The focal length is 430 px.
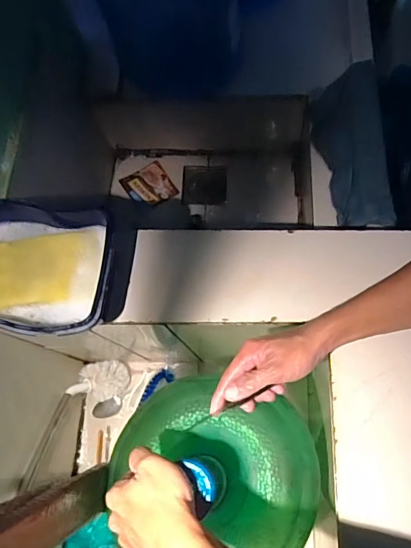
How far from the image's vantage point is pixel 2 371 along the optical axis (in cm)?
85.4

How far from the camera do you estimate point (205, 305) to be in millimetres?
585

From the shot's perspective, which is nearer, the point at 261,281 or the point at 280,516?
the point at 280,516

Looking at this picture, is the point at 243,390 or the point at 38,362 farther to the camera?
the point at 38,362

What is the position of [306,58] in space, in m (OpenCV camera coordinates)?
(0.274, -0.560, 1.096)

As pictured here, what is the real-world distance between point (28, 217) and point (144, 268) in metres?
0.165

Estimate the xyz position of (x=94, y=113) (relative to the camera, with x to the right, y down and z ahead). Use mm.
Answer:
(-227, -346, 976)

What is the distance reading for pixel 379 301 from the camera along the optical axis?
42.9 cm

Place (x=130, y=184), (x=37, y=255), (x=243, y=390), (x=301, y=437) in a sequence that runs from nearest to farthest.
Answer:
1. (x=243, y=390)
2. (x=301, y=437)
3. (x=37, y=255)
4. (x=130, y=184)

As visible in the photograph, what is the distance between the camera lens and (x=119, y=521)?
396mm

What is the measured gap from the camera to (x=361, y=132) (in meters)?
0.780

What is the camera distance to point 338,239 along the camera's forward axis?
0.583m

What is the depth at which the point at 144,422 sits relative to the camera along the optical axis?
52.9cm

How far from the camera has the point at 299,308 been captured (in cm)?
56.4

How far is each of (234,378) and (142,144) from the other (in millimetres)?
765

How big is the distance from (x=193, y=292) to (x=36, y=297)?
0.631 ft

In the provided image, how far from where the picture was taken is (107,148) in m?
1.074

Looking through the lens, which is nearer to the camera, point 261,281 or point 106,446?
point 261,281

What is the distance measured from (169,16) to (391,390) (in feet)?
2.822

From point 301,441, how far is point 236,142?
76.0 cm

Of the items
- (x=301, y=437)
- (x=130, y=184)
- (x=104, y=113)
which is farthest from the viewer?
(x=130, y=184)

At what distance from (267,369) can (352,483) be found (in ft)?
0.588

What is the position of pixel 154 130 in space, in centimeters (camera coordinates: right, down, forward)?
(-10.4, -33.1, 102.1)
